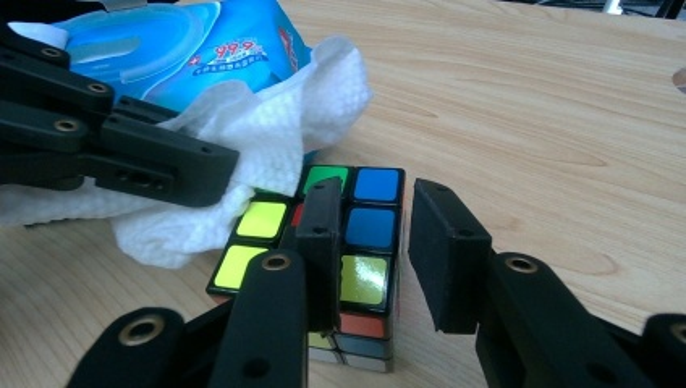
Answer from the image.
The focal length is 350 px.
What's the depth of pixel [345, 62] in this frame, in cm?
13.2 cm.

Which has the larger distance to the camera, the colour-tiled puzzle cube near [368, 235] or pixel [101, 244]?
Pixel [101, 244].

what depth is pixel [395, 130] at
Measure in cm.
23.0 cm.

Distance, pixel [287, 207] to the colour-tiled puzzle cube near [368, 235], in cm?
2.6 cm.

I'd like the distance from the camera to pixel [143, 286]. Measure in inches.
6.9 in.

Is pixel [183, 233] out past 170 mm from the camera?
Nope.

